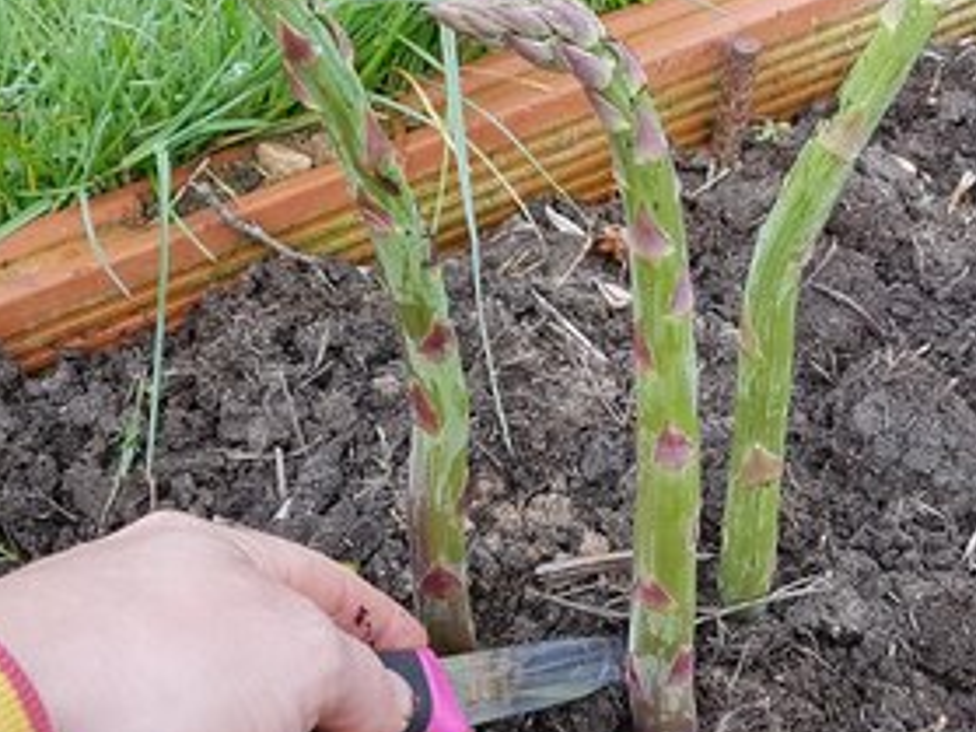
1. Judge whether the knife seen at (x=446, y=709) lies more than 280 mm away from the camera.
yes
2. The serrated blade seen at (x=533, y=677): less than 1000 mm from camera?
yes
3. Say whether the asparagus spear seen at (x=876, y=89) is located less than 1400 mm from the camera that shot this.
yes
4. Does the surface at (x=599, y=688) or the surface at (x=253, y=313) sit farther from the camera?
It would be the surface at (x=253, y=313).
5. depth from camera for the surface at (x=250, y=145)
Roughly 776 mm.
